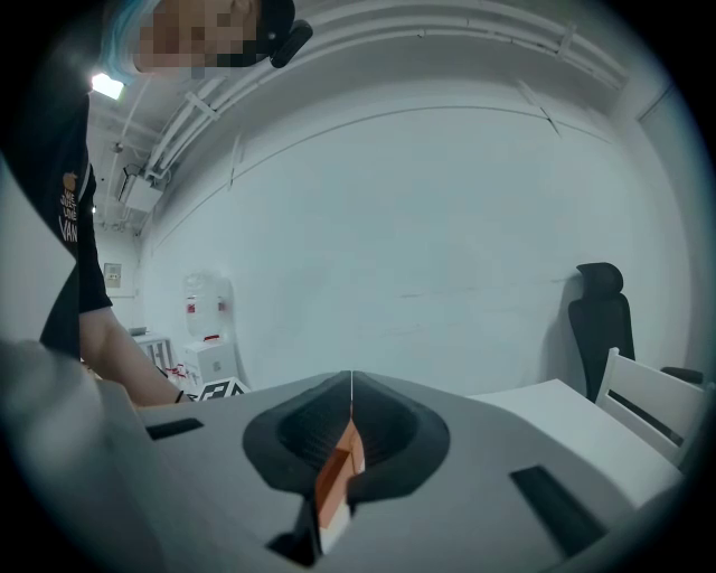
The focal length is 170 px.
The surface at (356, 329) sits 76.3 cm from the camera.
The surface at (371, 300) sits 74.9 cm from the camera.
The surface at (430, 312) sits 68.0 cm from the camera.
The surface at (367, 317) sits 75.2 cm from the camera.
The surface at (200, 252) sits 115.9 cm from the camera.
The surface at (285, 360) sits 86.7 cm from the camera.
